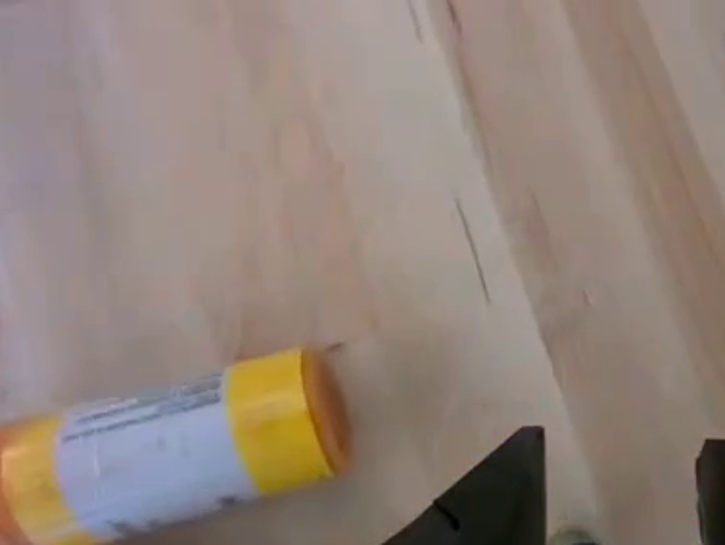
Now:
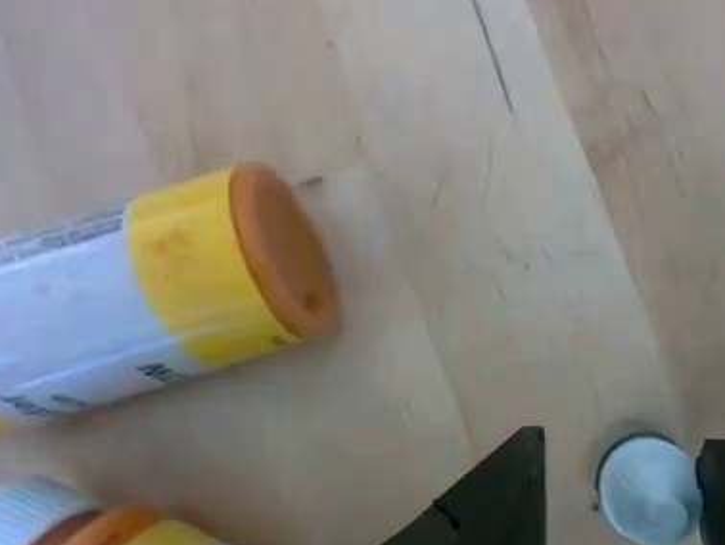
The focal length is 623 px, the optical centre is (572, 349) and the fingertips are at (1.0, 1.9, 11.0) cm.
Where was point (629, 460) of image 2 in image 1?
out of view
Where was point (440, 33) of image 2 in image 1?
[438, 242]
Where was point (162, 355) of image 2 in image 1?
[238, 489]
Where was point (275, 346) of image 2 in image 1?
[318, 480]
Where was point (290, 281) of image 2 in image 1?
[334, 429]
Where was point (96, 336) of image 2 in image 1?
[195, 477]
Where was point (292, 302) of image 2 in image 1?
[334, 446]
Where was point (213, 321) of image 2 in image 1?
[280, 462]
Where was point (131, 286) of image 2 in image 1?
[226, 438]
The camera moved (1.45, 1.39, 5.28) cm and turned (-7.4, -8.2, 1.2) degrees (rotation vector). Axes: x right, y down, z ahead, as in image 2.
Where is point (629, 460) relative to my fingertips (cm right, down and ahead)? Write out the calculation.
In image 1: out of view, so can't triangulate
Estimated depth: about 10.5 cm
Right of the camera = (x - centre x) * depth / focal length = (629 - 572) * 10.5 / 623 = 1.0 cm
Down from the camera = (y - centre y) * depth / focal length = (460 - 349) * 10.5 / 623 = 1.9 cm
From the fingertips = (right, down, depth) - fingertips = (1.0, 1.9, 10.5) - (1.0, 1.9, 11.0) = (0.0, 0.0, -0.5) cm
Would the fingertips close on that exact spot? yes
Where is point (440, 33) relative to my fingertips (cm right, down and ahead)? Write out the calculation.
In image 1: (438, 242)
Lens distortion: small
Corrected for the turn = (438, 242) rotated by (7.4, 8.2, -1.2) degrees = (523, 162)
Parallax in y = 162 - 33 = 129 px
Pixels from centre = 162 - 349 = -187 px
Depth = (focal length * move down - pixels from centre * move ahead) / parallax = (623 * 1.39 - (-187) * 5.28) / 129 = (865.97 - (-987.36)) / 129 = 1853.33 / 129 = 14.4 cm
Right of the camera = (x - centre x) * depth / focal length = (440 - 572) * 14.4 / 623 = -3.1 cm
Down from the camera = (y - centre y) * depth / focal length = (33 - 349) * 14.4 / 623 = -7.3 cm
From the fingertips = (right, down, depth) - fingertips = (-3.1, -7.3, 14.4) - (1.0, 1.9, 11.0) = (-4.1, -9.2, 3.4) cm
Would the fingertips close on that exact spot? no
